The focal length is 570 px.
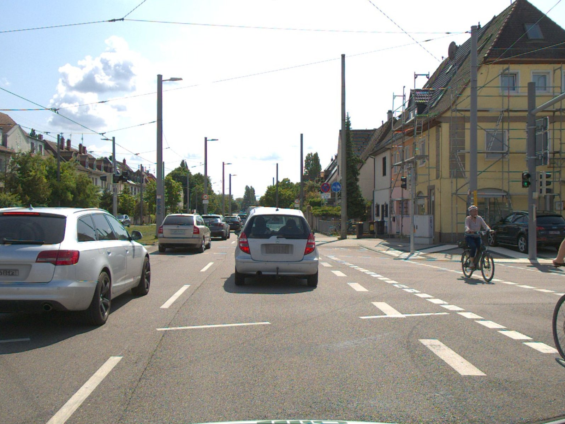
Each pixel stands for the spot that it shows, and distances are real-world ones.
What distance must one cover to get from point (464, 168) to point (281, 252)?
2004cm

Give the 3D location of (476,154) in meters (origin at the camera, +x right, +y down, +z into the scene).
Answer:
(9.91, -2.81, 29.38)

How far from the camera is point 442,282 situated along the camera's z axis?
1284 cm

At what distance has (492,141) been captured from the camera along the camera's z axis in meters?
29.2

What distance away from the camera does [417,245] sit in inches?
1072

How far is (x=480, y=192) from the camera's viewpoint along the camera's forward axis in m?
28.4

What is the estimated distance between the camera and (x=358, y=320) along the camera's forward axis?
25.8ft

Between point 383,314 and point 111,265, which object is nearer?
point 111,265

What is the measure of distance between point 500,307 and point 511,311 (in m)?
0.32

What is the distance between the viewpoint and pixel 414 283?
40.6 feet

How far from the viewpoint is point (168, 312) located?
806 centimetres

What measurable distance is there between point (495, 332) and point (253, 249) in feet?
16.6

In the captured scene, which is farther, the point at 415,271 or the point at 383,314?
the point at 415,271

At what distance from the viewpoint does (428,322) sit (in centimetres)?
784

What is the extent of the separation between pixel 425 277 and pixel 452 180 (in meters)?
16.6

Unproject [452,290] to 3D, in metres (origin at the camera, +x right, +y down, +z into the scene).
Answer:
(3.33, 1.47, 11.26)

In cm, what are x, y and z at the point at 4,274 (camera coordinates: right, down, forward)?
(-294, 63, 597)

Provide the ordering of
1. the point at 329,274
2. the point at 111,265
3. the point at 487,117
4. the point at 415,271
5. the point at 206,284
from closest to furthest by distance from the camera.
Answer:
the point at 111,265 < the point at 206,284 < the point at 329,274 < the point at 415,271 < the point at 487,117

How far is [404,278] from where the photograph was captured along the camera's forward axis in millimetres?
13217

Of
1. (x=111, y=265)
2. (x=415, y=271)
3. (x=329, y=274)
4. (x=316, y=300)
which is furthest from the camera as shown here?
(x=415, y=271)

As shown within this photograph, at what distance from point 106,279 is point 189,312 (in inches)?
52.8

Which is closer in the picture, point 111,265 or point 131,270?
point 111,265

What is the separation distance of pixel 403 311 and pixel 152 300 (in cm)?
399
